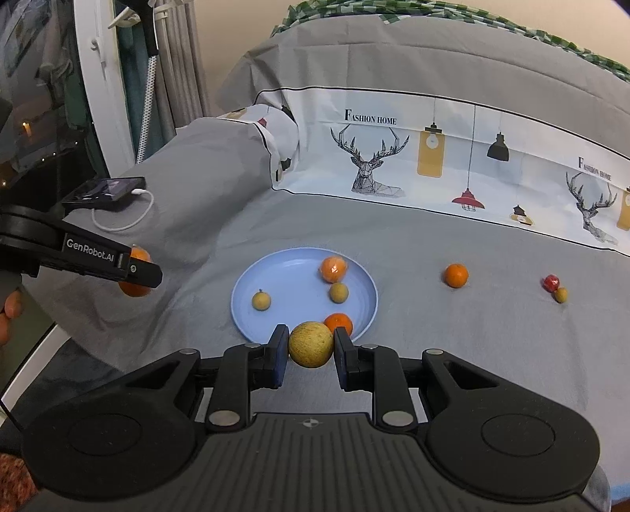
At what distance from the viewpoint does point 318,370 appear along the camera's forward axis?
1.088 ft

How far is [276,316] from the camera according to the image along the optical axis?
394 mm

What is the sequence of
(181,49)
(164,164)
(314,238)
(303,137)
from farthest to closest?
(181,49) > (303,137) > (314,238) > (164,164)

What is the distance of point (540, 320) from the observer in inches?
13.79

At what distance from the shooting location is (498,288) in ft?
1.342

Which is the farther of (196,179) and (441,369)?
(196,179)

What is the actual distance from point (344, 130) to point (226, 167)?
1.091 feet

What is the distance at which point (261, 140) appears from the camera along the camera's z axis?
0.583 metres

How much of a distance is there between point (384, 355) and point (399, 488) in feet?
0.187

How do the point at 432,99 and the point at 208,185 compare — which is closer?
the point at 208,185

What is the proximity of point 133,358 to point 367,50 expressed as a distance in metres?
0.771

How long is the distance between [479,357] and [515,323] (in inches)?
3.69

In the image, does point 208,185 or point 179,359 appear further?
point 208,185

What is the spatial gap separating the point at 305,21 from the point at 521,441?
90.1 cm

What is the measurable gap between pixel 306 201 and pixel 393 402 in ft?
1.970

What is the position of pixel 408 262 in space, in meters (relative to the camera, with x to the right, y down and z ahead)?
(0.158, -0.004, 0.470)

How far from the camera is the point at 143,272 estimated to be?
7.65 inches

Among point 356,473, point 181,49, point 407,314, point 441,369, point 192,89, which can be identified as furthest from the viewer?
point 192,89

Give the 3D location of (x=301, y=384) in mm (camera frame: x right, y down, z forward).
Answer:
(-13, 138, 319)

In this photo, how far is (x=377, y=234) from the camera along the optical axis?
0.532 meters

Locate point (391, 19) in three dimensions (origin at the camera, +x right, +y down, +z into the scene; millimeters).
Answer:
(191, -595, 511)

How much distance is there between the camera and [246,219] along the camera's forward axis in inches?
22.60

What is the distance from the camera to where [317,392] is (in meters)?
0.311
